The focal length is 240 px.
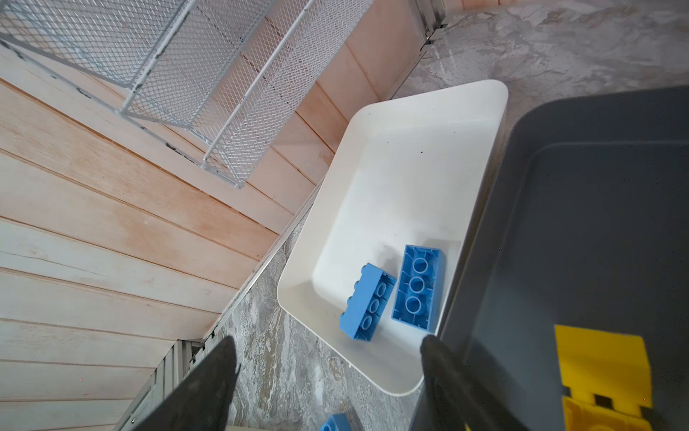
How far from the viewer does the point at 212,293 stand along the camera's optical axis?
471mm

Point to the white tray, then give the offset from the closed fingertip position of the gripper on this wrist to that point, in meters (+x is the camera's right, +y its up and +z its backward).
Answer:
(391, 179), offset (0.081, 0.089, -0.207)

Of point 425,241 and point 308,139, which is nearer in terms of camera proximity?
point 425,241

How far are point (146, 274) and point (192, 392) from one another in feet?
1.393

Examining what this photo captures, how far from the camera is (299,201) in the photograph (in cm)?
47.2

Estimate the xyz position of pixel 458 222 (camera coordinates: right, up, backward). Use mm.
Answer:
(123, -10, -225)

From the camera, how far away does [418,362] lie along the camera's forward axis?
7.80 inches

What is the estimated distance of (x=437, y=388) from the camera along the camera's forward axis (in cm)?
8.2

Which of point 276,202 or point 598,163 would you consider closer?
point 598,163

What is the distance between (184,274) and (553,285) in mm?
489

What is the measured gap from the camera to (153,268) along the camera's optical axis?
395 millimetres

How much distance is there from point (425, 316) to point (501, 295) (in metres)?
0.059

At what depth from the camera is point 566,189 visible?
0.615ft

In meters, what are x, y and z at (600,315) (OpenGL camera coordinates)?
(0.170, -0.060, -0.149)

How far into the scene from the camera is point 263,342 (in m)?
0.326

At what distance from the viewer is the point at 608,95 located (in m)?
0.162

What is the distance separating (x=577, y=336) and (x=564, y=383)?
0.029m

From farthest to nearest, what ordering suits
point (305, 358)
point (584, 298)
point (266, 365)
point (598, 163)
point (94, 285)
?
point (94, 285), point (266, 365), point (305, 358), point (598, 163), point (584, 298)
